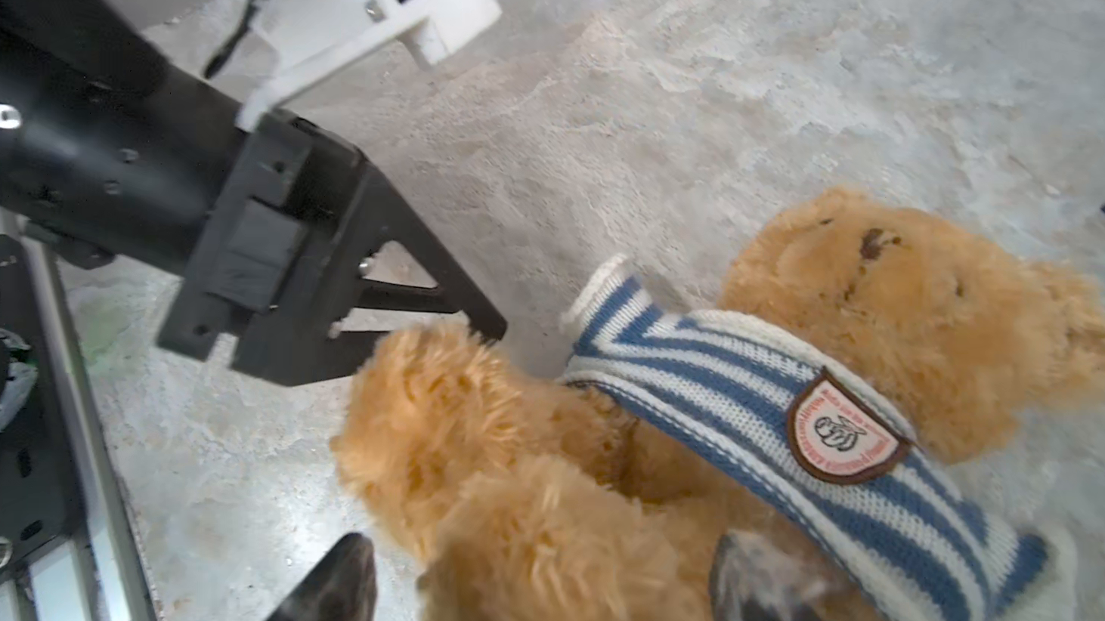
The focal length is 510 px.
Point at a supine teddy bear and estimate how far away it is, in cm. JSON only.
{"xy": [778, 415], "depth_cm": 16.4}
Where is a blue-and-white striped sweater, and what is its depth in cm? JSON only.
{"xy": [969, 585], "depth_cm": 14.4}
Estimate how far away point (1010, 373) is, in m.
0.185
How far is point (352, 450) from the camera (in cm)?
15.2
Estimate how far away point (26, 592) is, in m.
0.259
